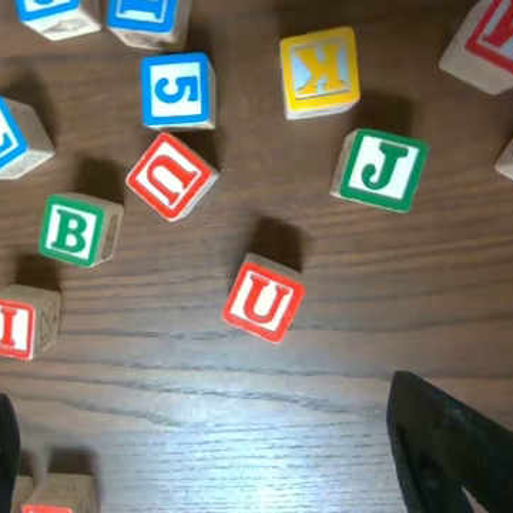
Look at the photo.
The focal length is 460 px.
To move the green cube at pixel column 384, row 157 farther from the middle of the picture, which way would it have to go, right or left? right
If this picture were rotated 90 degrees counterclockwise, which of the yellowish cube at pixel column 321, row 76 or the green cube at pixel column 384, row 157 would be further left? the yellowish cube
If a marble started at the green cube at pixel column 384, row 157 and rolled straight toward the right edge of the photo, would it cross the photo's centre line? no
